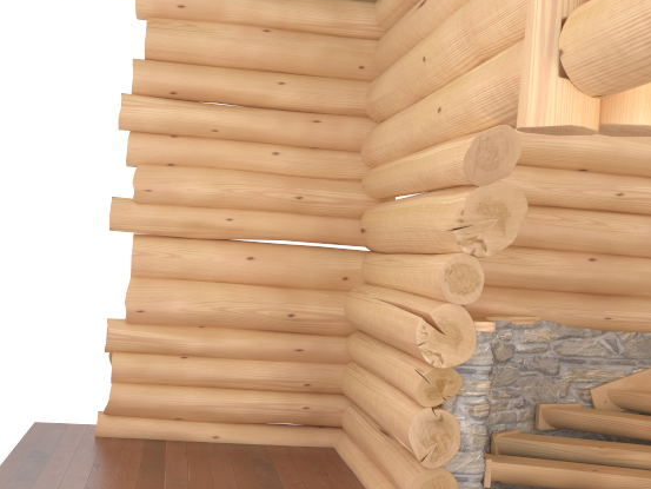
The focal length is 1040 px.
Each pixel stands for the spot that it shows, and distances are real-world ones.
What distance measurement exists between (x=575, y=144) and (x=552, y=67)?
370cm

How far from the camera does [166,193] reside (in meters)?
10.0

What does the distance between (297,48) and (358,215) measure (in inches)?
67.3

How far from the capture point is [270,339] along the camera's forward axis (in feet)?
33.5

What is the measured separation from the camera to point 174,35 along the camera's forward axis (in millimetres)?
9974

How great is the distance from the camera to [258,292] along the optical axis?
401 inches

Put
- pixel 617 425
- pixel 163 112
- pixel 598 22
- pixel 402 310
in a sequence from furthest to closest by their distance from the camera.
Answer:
pixel 163 112, pixel 617 425, pixel 402 310, pixel 598 22

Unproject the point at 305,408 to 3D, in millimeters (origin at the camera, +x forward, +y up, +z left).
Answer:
(10231, -1612, 197)

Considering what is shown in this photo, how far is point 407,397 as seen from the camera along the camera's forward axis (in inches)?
307

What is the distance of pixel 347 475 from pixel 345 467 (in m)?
0.35

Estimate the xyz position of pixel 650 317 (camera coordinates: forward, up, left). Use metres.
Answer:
(8.79, -0.62, -2.75)

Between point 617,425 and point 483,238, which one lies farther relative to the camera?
point 617,425

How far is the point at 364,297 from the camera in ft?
30.5

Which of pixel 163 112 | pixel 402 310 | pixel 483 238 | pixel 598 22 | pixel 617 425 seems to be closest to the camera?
pixel 598 22

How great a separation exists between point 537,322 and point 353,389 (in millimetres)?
1922

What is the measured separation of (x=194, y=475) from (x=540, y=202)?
144 inches

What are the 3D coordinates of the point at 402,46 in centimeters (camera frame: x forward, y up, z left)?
(921, 173, -67)

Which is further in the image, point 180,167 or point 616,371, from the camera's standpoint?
point 180,167

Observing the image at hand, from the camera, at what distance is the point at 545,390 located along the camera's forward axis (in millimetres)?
8699

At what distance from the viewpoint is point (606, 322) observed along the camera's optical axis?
875 cm

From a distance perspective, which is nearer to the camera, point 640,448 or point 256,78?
point 640,448

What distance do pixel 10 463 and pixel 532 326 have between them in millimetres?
4465

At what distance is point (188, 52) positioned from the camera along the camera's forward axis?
10.0 m
